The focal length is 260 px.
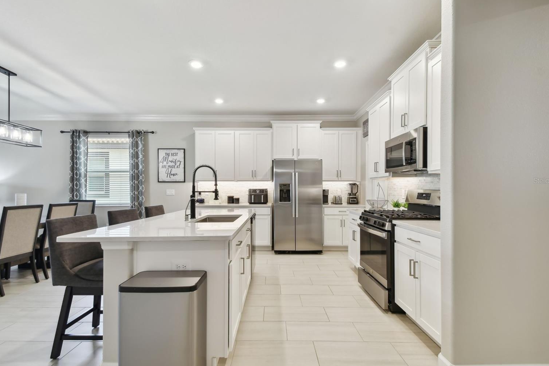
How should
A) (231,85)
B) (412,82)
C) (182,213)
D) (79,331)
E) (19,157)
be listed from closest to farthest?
(79,331), (412,82), (182,213), (231,85), (19,157)

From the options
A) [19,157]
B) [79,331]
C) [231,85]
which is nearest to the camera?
[79,331]

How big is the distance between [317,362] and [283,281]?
1603mm

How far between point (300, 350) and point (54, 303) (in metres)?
2.57

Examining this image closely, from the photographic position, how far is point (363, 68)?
325 cm

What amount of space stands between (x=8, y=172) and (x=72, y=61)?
13.2 feet

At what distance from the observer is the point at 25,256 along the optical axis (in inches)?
127

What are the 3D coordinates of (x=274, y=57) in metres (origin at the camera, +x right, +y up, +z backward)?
(-0.01, 1.43, -2.96)

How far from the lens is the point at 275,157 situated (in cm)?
511

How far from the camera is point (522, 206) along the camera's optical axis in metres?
1.56

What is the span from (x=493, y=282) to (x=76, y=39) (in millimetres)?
4012

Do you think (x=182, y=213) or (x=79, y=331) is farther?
(x=182, y=213)

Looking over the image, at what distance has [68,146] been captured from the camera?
5388 mm

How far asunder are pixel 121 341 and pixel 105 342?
35cm

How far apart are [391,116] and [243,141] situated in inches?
116

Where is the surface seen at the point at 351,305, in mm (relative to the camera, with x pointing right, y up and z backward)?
(779, -1237, -2636)

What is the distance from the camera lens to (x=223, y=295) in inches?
64.5

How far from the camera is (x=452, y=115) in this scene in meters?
1.58

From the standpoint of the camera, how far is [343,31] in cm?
246

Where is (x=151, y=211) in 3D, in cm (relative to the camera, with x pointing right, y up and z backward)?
(-149, -34, -314)

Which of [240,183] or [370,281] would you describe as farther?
[240,183]

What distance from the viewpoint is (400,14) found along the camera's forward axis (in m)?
2.22
